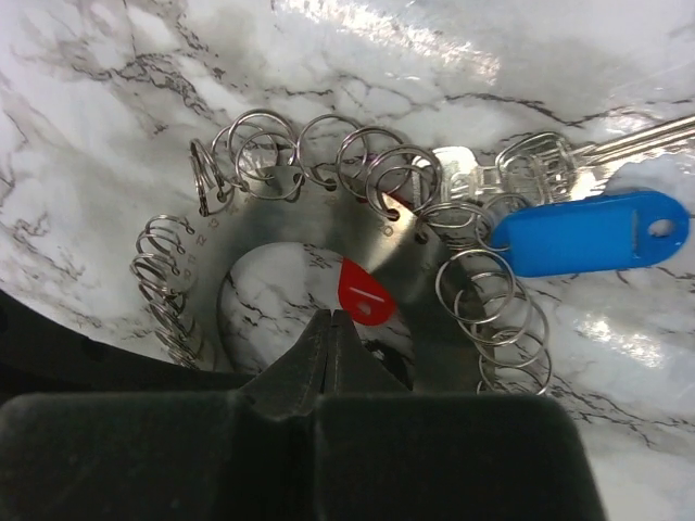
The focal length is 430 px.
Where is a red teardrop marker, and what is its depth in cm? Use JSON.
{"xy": [365, 296], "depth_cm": 15.3}
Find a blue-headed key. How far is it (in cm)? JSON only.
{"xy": [586, 233], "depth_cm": 11.6}
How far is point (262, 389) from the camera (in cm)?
8.0
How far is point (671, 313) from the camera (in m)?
0.119
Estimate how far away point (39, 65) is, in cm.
18.0
